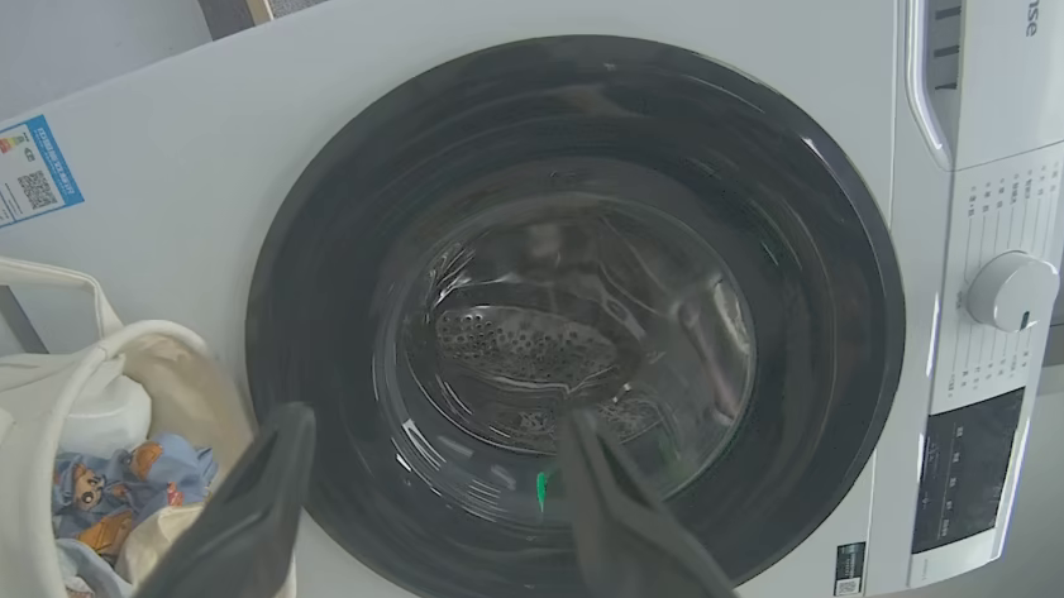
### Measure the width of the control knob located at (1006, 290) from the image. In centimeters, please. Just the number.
6.2

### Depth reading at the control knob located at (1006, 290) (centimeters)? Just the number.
44.1

